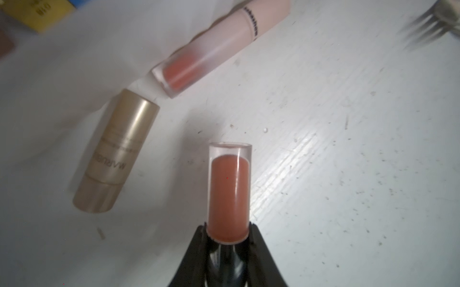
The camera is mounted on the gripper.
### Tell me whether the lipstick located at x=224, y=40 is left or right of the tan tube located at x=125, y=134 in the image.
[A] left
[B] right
B

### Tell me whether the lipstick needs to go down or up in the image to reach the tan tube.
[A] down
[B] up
A

